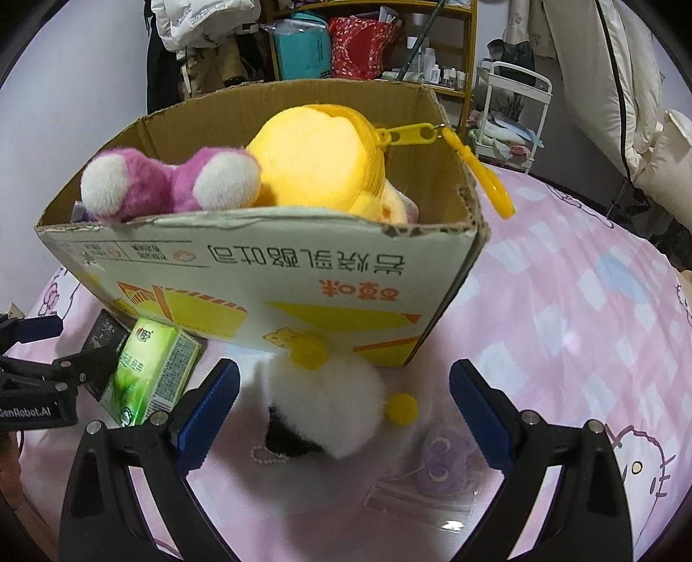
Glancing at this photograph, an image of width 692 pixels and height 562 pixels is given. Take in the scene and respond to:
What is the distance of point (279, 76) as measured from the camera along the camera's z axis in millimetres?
722

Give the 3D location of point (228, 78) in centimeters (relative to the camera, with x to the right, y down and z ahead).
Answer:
(-44.2, -79.5, 71.1)

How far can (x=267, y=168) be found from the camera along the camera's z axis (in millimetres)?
95

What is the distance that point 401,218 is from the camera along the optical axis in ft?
0.313

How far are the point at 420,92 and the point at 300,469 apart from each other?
0.764ft

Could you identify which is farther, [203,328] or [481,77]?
[481,77]

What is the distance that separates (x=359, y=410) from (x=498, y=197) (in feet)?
0.335

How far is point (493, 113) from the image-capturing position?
649mm

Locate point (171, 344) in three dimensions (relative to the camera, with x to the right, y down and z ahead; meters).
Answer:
(-0.098, 0.032, 0.126)

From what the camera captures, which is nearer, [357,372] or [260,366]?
[357,372]

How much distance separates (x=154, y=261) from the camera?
3.20 inches

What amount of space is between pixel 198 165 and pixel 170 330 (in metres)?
0.104

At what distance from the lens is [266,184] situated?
94 mm

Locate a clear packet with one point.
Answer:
(432, 480)

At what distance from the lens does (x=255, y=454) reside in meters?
0.119

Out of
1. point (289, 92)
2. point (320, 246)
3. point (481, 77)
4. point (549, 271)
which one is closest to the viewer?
point (320, 246)

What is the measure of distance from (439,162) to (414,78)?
0.896 m

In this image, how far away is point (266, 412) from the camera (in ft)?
0.435

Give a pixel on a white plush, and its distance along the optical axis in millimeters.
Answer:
(328, 402), 101 millimeters
